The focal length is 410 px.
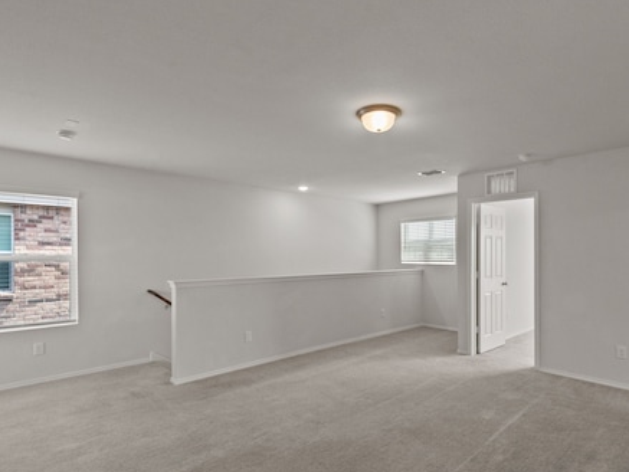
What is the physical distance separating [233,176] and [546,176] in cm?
406

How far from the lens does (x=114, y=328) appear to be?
5.20m

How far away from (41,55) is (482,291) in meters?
5.20

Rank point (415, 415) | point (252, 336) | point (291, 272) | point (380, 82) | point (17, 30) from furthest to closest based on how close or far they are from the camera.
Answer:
point (291, 272), point (252, 336), point (415, 415), point (380, 82), point (17, 30)

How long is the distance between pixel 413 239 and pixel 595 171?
159 inches

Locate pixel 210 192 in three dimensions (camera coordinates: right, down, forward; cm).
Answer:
(-151, -63, 625)

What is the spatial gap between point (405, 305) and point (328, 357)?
8.10 ft

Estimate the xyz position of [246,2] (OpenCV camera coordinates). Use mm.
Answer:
(-296, -1046, 1937)

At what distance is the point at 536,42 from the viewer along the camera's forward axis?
2.17 m

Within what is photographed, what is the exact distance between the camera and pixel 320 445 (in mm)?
2920

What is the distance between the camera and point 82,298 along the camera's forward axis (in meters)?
5.00

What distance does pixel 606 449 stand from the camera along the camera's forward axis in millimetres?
2666

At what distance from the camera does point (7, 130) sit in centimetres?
397

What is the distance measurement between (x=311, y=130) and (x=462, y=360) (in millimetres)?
3479

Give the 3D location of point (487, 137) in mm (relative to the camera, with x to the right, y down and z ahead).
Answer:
(1670, -942, 3898)

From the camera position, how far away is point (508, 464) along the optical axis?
2.53m

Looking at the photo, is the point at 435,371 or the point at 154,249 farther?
the point at 154,249

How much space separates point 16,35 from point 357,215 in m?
6.65

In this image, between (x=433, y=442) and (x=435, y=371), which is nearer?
(x=433, y=442)

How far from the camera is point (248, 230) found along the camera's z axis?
6711 millimetres

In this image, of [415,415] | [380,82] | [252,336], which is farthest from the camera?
[252,336]

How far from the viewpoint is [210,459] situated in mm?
2772

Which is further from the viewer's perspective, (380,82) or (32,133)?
(32,133)
